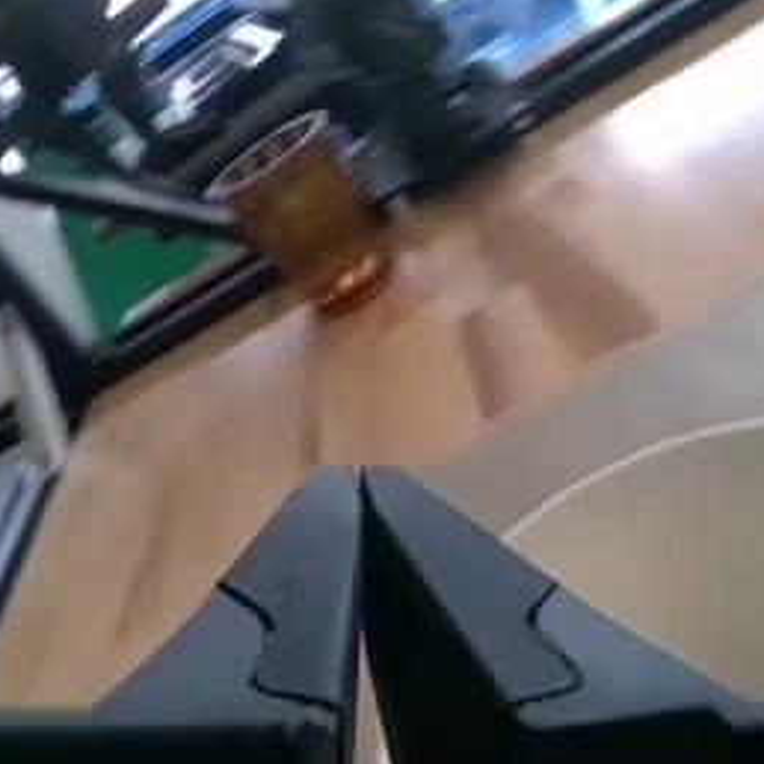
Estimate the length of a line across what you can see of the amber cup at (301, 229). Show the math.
Physical size ≈ 7.4 cm
Edges: (270, 257), (354, 183)
Size in pixels = √((354 − 270)² + (257 − 183)²) = 112 px
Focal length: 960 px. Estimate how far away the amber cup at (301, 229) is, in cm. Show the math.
Depth = focal length × physical size ÷ size in pixels = 960 × 7.4 ÷ 112 = 63.4 cm
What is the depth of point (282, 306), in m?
0.727
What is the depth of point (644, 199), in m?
0.523
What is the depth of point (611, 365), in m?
0.416
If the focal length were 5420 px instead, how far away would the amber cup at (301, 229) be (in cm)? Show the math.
Depth = focal length × physical size ÷ size in pixels = 5420 × 7.4 ÷ 112 = 358.1 cm
